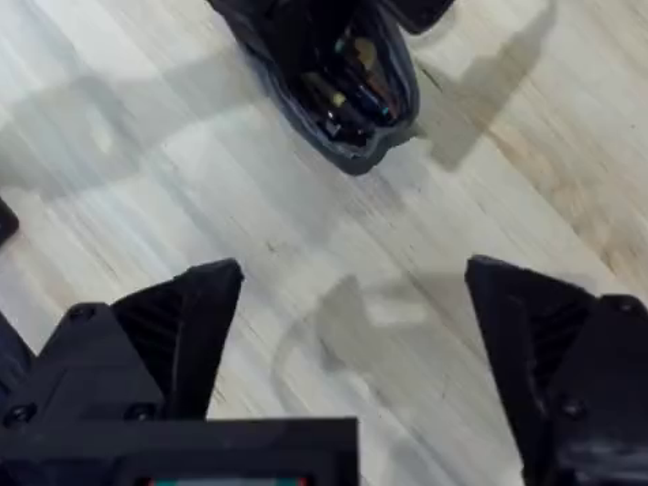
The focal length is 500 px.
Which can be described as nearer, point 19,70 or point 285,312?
point 285,312

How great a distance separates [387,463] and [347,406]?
6.1 cm

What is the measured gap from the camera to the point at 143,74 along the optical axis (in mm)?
478

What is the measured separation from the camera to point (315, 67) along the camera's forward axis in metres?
0.405

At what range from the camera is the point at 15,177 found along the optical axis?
0.494 metres

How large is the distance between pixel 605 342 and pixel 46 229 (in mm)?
498

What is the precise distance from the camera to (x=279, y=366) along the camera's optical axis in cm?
45.6

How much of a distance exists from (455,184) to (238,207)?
19.7 cm

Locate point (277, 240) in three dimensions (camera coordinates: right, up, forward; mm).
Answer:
(-42, 3, 458)

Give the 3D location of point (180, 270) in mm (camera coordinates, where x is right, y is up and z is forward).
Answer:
(-133, -25, 470)

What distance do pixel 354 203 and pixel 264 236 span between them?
87 mm

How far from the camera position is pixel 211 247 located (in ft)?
1.530

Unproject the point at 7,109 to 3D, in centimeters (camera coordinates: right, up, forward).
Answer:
(-30.5, 12.9, 49.6)

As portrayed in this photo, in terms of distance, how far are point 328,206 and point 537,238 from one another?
0.185 meters

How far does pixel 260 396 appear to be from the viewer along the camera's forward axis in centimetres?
45.8

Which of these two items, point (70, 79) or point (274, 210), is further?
point (70, 79)

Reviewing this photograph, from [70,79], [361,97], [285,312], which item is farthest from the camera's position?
[70,79]

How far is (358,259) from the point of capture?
0.447 metres

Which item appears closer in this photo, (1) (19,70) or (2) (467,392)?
(2) (467,392)

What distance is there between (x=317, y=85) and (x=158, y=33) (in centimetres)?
17.8

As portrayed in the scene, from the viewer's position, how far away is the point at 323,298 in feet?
1.480

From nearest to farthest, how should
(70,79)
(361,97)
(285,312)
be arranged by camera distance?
(361,97) < (285,312) < (70,79)

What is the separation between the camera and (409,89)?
0.377 metres
